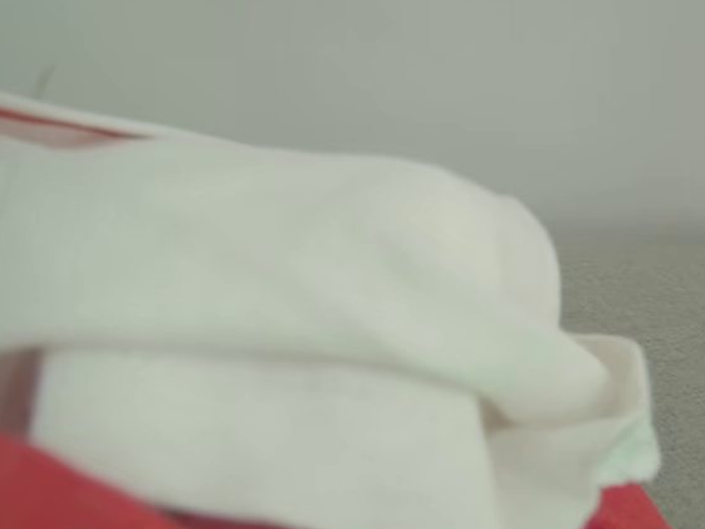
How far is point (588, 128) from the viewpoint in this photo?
0.402 m

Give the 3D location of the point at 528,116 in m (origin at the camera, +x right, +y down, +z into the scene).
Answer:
(0.106, -0.089, 0.383)

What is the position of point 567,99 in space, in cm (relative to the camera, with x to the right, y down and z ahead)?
(13.0, -9.9, 38.3)

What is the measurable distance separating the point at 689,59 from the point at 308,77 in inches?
9.61

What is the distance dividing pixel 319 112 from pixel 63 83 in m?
0.120

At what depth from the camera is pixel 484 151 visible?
38.7 centimetres

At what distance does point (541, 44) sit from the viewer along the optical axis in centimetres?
35.6

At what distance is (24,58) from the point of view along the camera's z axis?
283 mm

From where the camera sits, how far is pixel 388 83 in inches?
13.50

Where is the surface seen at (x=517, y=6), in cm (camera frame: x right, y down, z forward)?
(8.6, -13.2, 33.9)

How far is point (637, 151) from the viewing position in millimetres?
428

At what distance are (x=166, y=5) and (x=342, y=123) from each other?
10.1 centimetres

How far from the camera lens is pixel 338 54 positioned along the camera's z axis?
1.071 feet

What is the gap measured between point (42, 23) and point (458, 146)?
0.717 ft

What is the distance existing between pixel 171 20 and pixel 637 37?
10.19 inches

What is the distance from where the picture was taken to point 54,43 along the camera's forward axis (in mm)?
284

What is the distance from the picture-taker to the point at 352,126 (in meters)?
0.352
